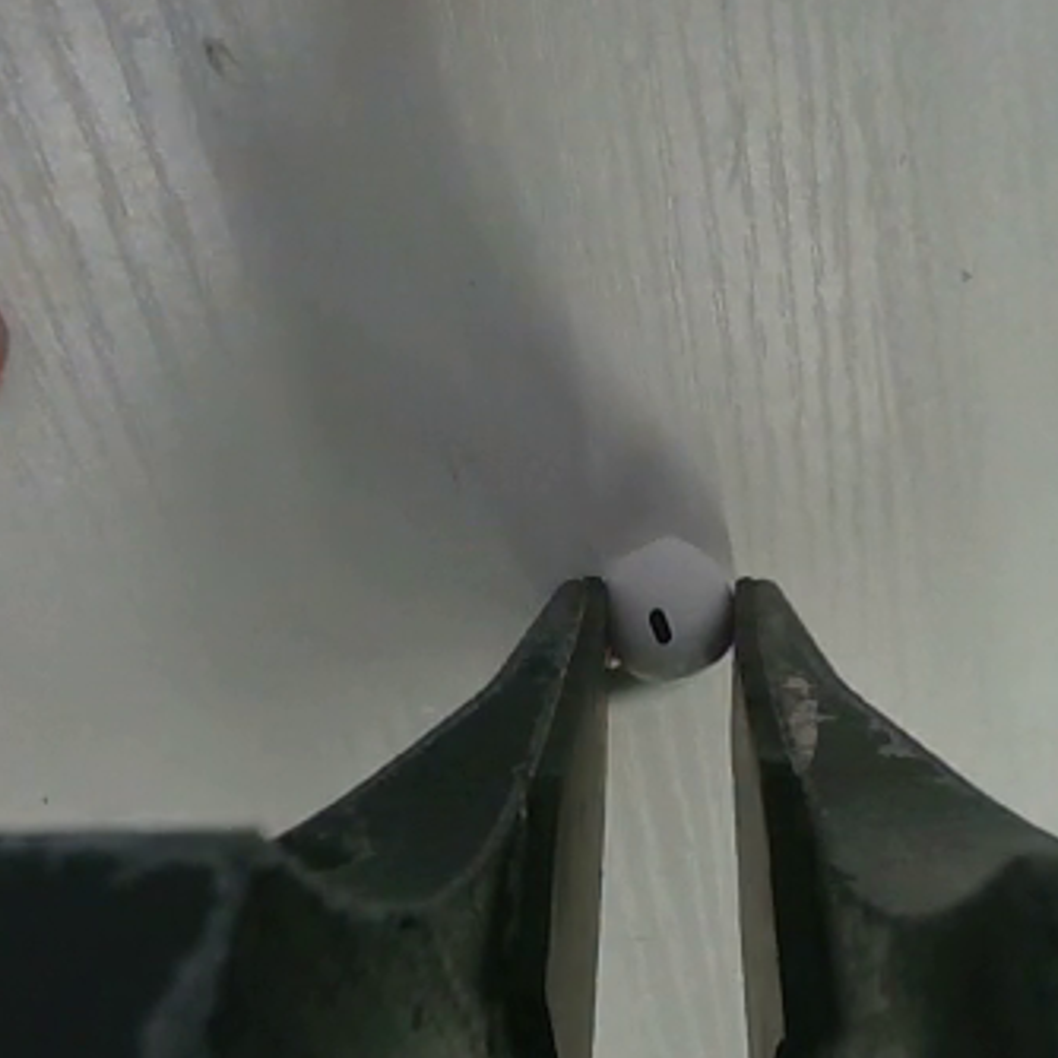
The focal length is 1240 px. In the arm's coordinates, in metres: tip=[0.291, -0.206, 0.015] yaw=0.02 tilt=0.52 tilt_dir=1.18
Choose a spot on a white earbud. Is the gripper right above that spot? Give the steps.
White earbud: pixel (673, 593)
Going straight down, the gripper lands at: (667, 606)
Offset right in the picture ≈ 0.000 m
Offset up in the picture ≈ 0.003 m
Picture right, in the arm's axes = (cos(yaw), sin(yaw)) = (cos(0.02), sin(0.02)) = (1.000, 0.020)
Picture up, in the arm's axes = (-sin(yaw), cos(yaw)) = (-0.020, 1.000)
Move = offset right · picture right + offset up · picture up = 0.000 · (1.000, 0.020) + 0.003 · (-0.020, 1.000) = (0.000, 0.003) m
New position = tip + move = (0.291, -0.206) + (0.000, 0.003) = (0.291, -0.203) m
Length of the move = √(0.000² + 0.003²) = 0.003 m
Lined up (within 0.02 m)? 0.003 < 0.02, so yes
